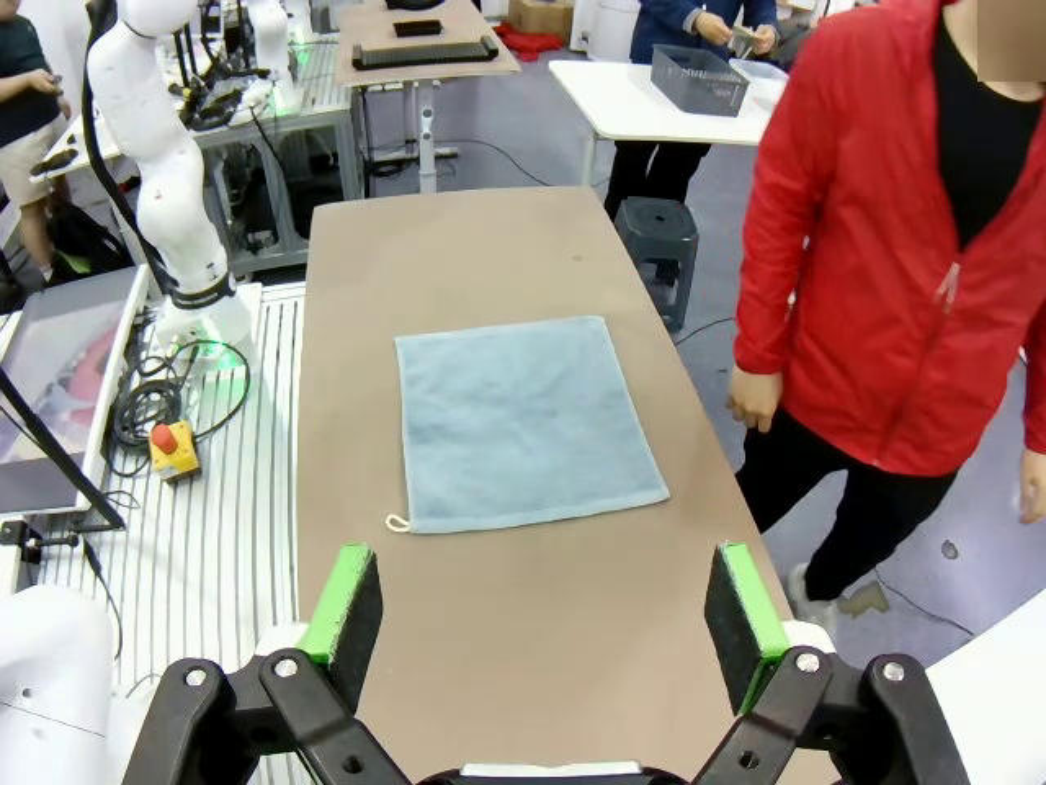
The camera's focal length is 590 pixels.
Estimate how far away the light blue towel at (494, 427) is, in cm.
84.6
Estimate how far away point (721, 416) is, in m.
2.009
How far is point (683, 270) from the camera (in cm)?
203.7
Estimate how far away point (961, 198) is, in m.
0.487
